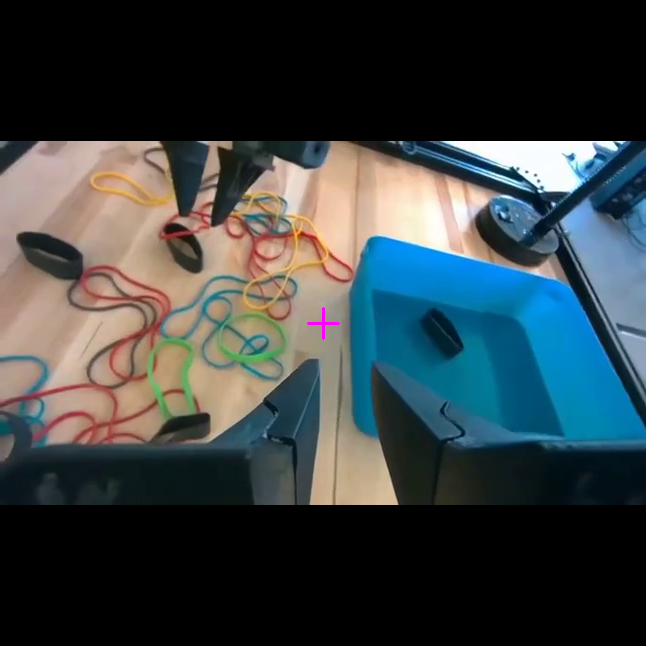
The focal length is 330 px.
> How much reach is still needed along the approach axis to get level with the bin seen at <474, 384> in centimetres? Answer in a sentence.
The remaining forward travel before the fingers are even with the bin seen at <474, 384> is 20.2 cm.
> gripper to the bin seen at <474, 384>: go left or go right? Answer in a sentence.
Aligning the TCP with the bin seen at <474, 384> requires a shift to the right.
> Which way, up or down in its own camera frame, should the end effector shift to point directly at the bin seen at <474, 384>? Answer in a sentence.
In the wrist camera frame, the gripper points at the bin seen at <474, 384> by going down.
